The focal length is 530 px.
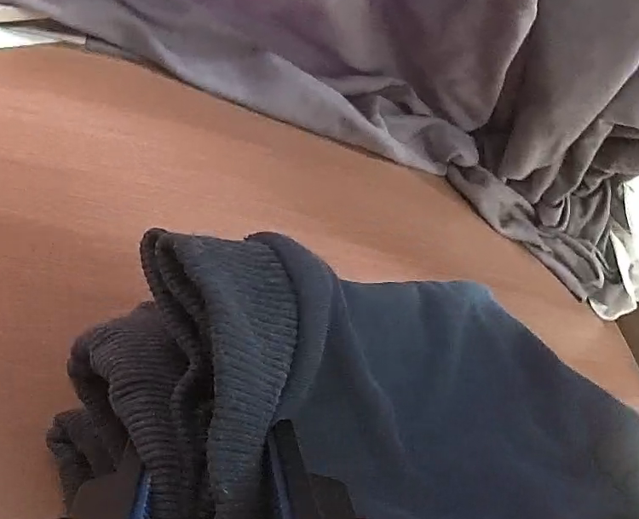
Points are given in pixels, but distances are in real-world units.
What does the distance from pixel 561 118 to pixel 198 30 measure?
32.6 centimetres

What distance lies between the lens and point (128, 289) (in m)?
0.220

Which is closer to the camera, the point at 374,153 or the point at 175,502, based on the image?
the point at 175,502

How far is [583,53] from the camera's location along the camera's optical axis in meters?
0.397

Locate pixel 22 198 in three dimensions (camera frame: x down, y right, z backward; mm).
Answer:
(-31, -137, -218)

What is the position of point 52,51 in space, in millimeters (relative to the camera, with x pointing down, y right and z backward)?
(-153, -181, -319)

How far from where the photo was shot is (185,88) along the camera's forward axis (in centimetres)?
37.8

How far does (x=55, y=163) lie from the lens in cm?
24.7

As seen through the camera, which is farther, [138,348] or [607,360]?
[607,360]

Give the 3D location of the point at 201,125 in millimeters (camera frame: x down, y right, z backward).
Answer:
(-93, -79, -351)

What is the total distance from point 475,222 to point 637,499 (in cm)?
38.2

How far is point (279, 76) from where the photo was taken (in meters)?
0.407

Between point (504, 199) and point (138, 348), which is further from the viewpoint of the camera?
point (504, 199)

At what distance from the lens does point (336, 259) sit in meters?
0.330

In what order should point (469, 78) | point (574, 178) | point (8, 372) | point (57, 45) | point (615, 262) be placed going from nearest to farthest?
point (8, 372)
point (57, 45)
point (469, 78)
point (574, 178)
point (615, 262)

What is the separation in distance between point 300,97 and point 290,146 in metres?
0.048

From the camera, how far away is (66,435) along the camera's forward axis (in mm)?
145

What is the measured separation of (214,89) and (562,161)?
1.171 feet

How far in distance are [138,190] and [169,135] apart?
0.222ft

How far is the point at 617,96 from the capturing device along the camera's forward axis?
16.33 inches

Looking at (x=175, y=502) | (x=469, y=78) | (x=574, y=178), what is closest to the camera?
(x=175, y=502)

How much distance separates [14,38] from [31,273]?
21.2 centimetres

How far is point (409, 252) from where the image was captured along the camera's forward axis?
39.4 cm
